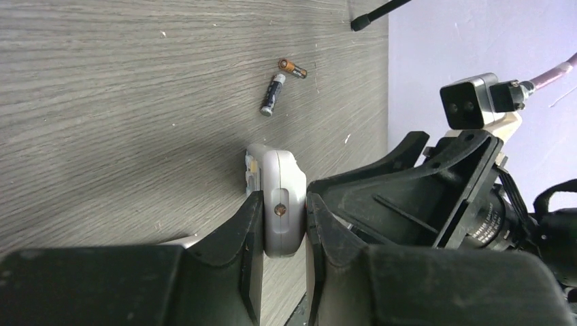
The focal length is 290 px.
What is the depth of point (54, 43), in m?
0.126
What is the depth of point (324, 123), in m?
0.380
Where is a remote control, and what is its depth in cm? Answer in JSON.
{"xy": [272, 169], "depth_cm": 12.2}
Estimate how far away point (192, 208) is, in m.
0.201
